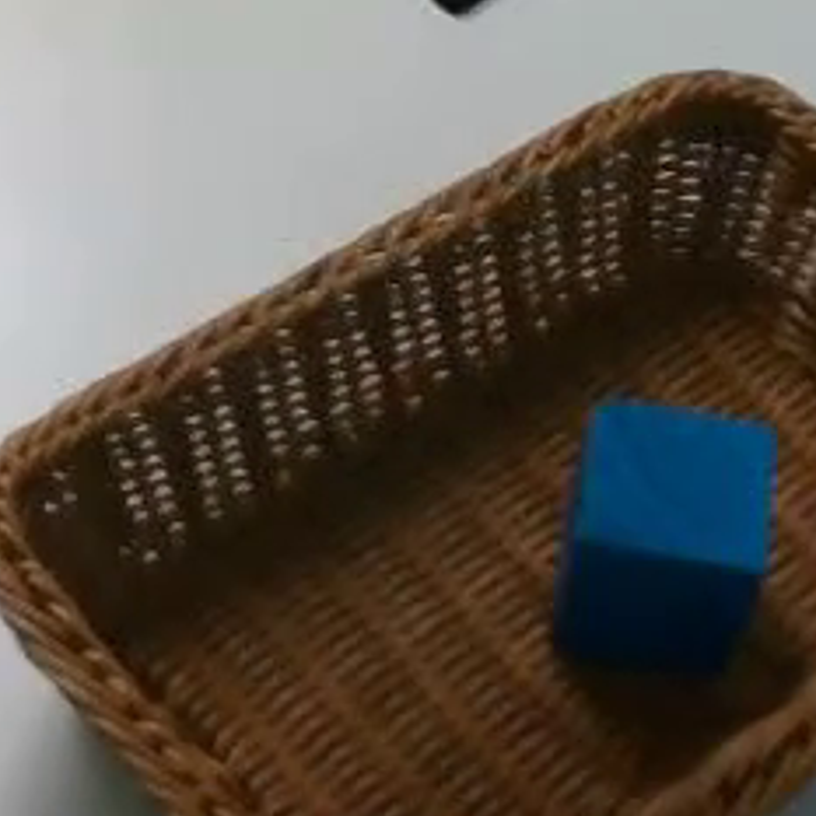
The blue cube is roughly 51 mm across.
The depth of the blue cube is 550 mm.
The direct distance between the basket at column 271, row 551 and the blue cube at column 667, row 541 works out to 117 mm.
